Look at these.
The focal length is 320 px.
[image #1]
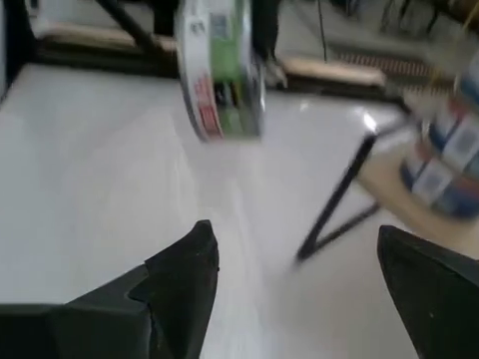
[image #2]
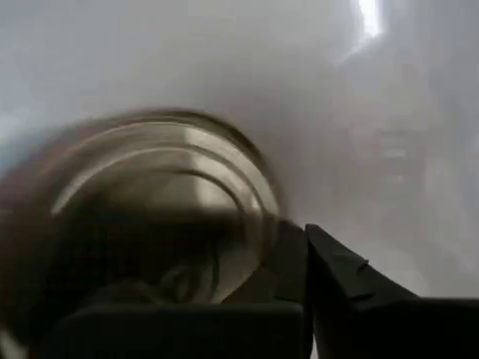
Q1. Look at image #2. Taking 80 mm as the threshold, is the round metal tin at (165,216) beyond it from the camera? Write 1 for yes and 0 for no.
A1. 1

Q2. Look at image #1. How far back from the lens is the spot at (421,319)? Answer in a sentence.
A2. The picture puts the spot at (421,319) at a depth of 78 mm.

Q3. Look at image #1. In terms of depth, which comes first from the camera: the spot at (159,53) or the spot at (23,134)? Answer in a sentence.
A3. Between the spot at (159,53) and the spot at (23,134), the one closer to the camera is the spot at (23,134).

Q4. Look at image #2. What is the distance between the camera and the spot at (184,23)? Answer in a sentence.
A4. The depth of the spot at (184,23) is 123 mm.

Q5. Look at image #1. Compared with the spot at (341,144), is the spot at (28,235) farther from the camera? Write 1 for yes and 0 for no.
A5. 0

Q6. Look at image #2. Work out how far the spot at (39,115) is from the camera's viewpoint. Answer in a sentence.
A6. Relative to the camera, the spot at (39,115) sits at a depth of 140 mm.

